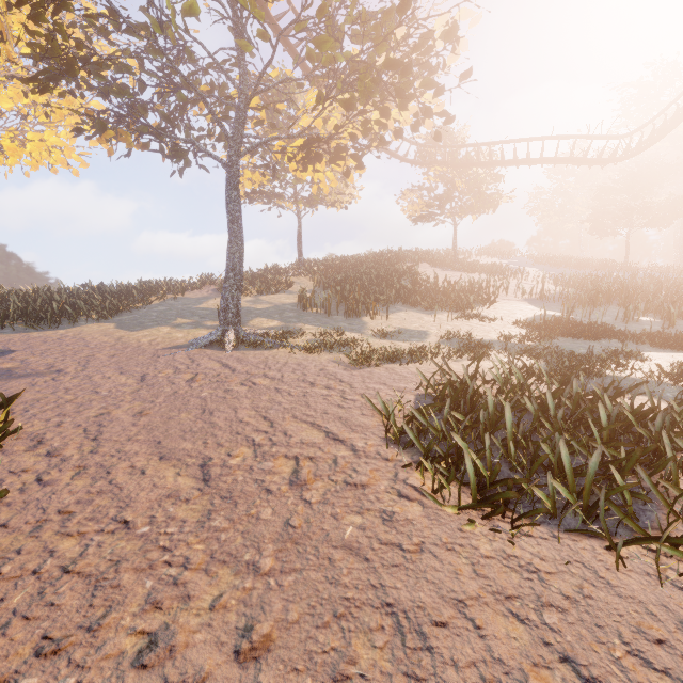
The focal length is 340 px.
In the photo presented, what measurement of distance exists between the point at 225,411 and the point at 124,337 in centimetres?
837

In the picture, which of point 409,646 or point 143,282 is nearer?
point 409,646

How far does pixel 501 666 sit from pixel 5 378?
11.0m

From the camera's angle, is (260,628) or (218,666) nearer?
(218,666)

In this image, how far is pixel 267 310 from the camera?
18312 millimetres

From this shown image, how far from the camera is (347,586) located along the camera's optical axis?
299 cm

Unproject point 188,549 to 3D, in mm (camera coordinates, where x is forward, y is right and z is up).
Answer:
(3314, -1486, -2015)

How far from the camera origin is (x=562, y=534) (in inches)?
145

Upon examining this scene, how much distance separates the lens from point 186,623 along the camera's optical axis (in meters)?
2.62

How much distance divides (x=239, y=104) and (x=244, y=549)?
14432 mm

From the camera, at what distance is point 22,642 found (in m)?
2.44

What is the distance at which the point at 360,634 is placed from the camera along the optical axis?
2.61 meters

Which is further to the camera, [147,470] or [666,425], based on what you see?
[666,425]

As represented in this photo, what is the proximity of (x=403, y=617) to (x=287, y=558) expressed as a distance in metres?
1.14

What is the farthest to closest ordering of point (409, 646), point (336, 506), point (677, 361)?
point (677, 361) > point (336, 506) > point (409, 646)

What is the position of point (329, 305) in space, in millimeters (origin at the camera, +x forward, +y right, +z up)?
(16797, -604, 1758)

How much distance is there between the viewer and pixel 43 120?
1952cm

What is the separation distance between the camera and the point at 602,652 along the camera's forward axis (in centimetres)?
256

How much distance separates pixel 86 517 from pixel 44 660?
1555mm

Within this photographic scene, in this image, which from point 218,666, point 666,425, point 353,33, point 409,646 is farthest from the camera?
point 353,33

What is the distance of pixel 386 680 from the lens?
234 cm

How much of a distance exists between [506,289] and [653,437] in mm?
18817

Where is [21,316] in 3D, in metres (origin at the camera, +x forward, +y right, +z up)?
(14.37, -13.45, 1.06)
